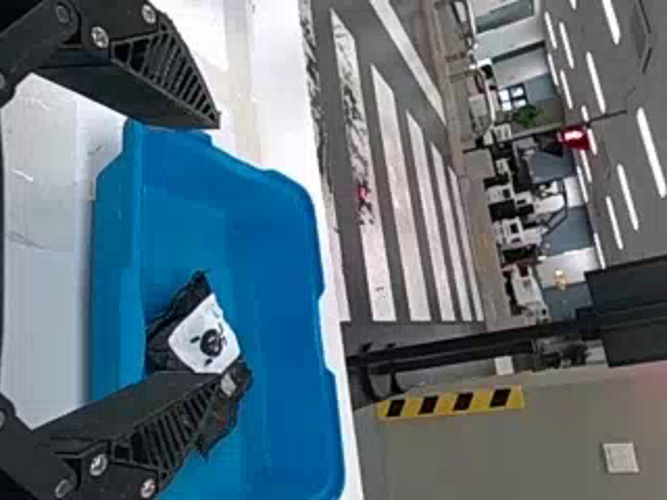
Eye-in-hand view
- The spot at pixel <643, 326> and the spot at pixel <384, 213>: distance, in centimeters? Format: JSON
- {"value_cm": 213.0}
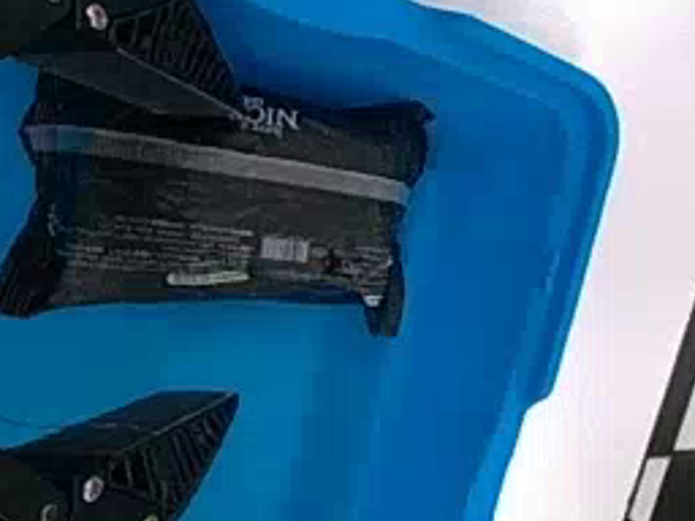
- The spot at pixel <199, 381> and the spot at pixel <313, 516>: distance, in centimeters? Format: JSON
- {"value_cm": 9.1}
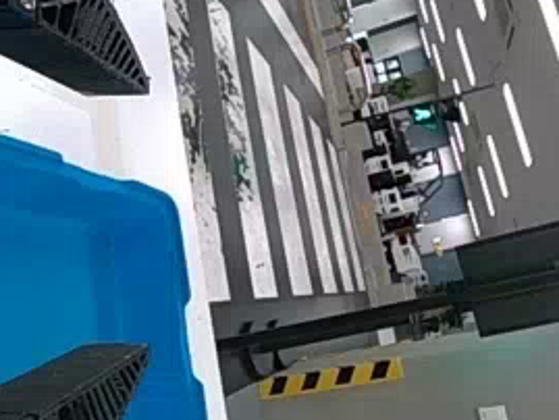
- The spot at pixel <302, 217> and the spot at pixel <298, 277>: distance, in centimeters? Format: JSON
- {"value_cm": 71.2}
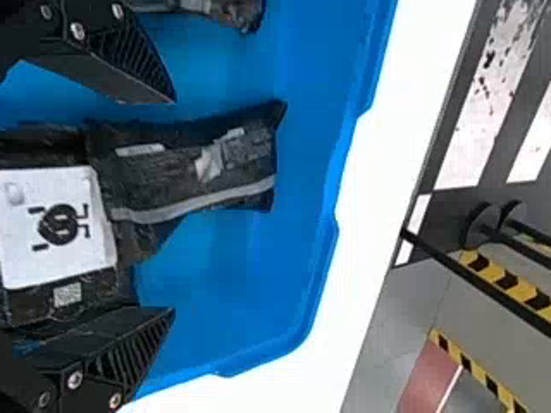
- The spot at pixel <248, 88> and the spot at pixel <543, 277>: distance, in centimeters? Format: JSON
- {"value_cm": 246.3}
